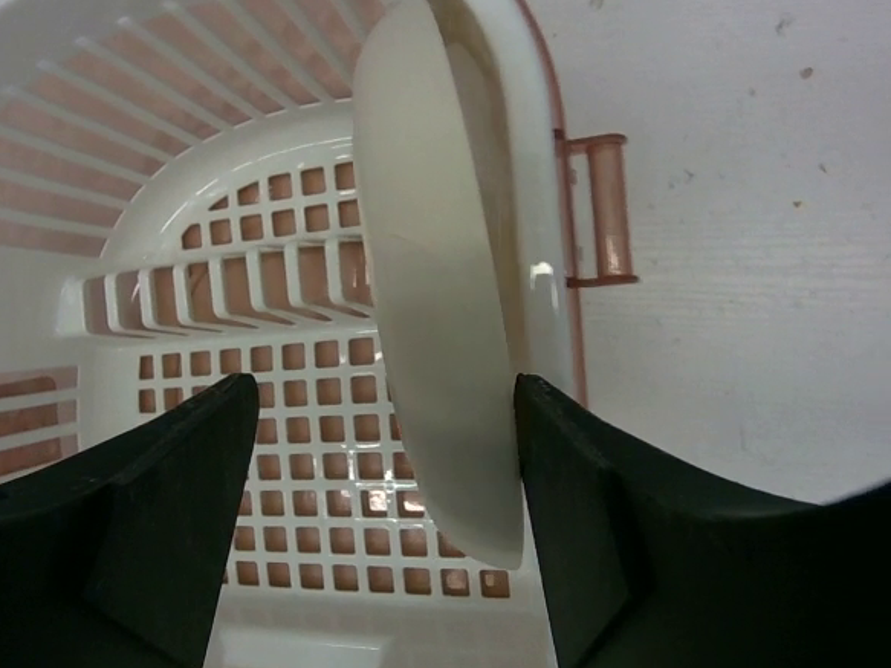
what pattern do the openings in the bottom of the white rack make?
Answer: a grid of small squares
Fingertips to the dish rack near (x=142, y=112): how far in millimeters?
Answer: 225 mm
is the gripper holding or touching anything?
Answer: The right finger looks to be up against a cream, plate-like dish, but the left finger isn't touching it, so it isn't gripped yet.
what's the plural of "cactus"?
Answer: cacti (or cactuses)
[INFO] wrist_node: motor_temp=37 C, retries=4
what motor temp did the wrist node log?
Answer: 37 C
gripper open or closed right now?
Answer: It's open, with a clear gap between the two fingers.
